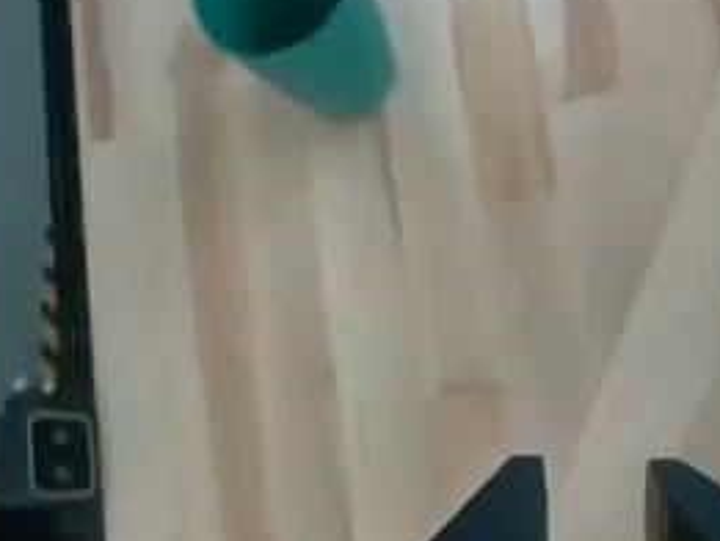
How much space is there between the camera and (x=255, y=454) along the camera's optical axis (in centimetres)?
48.4

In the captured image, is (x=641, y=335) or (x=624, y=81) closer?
(x=641, y=335)

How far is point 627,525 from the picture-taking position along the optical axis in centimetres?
27.5

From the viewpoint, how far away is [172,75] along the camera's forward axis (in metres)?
0.56

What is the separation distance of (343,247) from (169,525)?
174 millimetres

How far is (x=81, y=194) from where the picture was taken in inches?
21.92

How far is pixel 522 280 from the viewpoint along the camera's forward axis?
0.46m

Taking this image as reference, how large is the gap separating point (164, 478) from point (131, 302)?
101 mm

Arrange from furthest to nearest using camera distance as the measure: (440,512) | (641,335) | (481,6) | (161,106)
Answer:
(161,106)
(481,6)
(440,512)
(641,335)

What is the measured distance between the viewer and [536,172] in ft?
1.53

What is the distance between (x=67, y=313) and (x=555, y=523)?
34.7cm

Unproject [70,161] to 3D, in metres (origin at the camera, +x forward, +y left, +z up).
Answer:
(0.564, 0.163, 0.061)

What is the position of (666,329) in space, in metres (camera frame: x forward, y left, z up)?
(0.285, -0.101, -0.019)

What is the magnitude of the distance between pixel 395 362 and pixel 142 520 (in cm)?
16.0

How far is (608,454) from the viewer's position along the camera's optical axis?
0.28 meters

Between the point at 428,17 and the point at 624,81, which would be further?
the point at 428,17

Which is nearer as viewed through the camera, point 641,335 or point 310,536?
point 641,335

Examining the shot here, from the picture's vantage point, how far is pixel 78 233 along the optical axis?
551 millimetres

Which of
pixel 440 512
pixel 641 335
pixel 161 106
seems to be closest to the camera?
pixel 641 335

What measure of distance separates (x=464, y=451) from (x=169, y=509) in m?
0.16

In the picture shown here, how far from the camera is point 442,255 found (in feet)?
1.56

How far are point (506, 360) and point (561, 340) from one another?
0.098ft

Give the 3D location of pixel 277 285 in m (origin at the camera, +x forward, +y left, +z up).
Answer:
(0.502, 0.042, -0.009)
